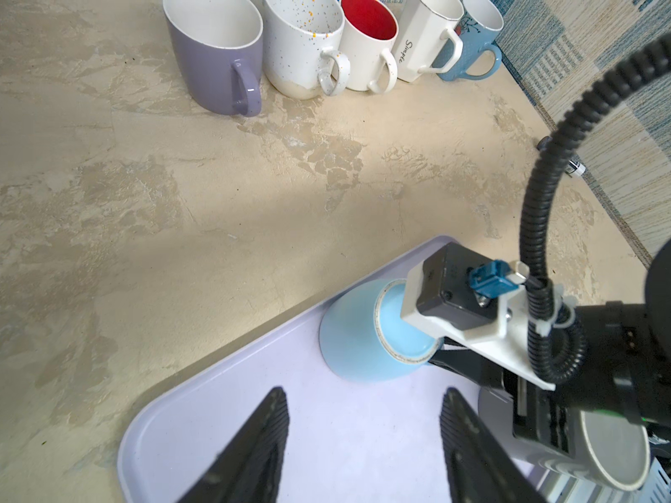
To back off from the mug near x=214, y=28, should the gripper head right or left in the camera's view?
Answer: right
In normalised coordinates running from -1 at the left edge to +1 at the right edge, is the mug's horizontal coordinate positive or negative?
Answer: negative
